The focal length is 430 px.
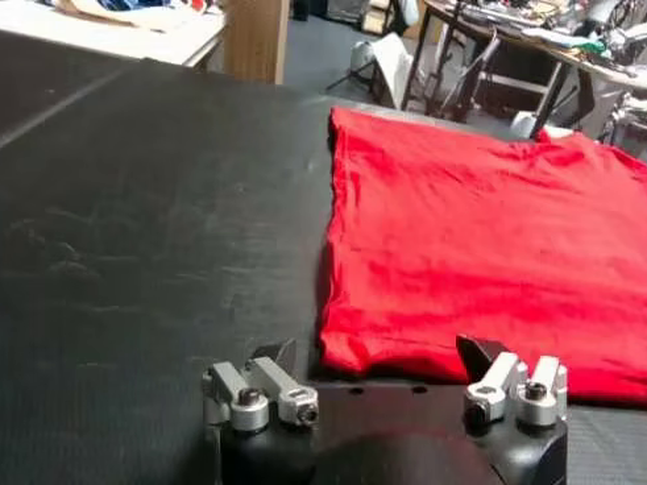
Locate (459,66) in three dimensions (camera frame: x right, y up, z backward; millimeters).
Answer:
(1266, 1638, -3933)

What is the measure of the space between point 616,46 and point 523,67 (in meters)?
1.462

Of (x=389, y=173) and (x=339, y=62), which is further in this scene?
(x=339, y=62)

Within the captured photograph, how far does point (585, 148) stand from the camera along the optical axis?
58.7 centimetres

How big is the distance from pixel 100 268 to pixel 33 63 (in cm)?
36.8

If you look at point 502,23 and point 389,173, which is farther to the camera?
point 502,23

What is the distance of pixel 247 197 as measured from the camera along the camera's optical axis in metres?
0.355

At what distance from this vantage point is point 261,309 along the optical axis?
0.257m

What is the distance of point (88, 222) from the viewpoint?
295mm

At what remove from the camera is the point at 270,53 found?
98.2 centimetres

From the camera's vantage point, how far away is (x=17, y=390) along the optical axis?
7.64 inches

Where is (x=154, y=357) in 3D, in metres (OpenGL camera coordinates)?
(-0.082, -0.056, -0.219)

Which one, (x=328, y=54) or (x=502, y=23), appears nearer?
(x=502, y=23)

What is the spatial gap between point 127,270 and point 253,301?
0.076 metres

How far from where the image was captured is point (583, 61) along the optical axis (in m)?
1.517

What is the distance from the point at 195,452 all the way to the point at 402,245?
20.0 cm

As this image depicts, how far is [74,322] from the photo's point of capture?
0.228 meters

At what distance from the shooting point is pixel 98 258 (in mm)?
269

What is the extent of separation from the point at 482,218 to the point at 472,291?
5.10 inches

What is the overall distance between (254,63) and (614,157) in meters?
0.798

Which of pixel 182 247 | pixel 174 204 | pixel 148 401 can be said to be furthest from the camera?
pixel 174 204

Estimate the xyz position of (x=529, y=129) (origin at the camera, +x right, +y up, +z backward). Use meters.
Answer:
(1.372, 0.752, -2.773)

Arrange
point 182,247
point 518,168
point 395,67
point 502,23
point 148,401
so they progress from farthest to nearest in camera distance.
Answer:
point 395,67 > point 502,23 > point 518,168 > point 182,247 > point 148,401
